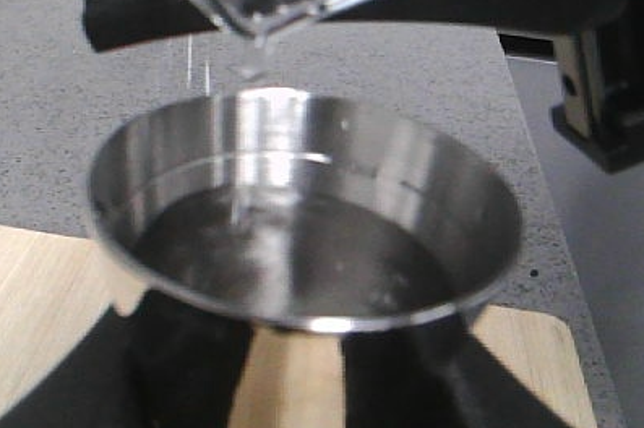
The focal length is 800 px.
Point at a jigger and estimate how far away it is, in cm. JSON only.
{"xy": [292, 232], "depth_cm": 10.3}
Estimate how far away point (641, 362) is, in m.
0.94
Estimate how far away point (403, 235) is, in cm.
10.1
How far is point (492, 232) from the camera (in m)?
0.09
